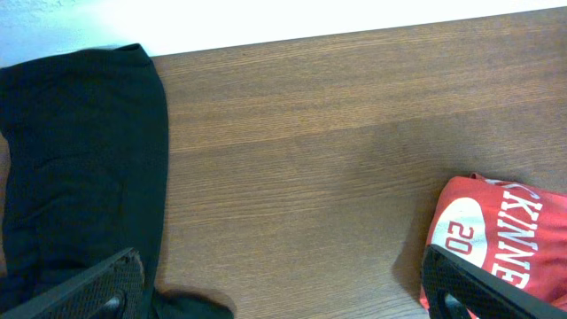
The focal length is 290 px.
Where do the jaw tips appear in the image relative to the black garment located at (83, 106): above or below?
below

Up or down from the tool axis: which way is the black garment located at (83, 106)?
down

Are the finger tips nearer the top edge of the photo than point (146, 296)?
yes

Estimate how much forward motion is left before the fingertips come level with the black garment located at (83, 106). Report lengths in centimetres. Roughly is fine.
32

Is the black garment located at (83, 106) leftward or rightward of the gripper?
left

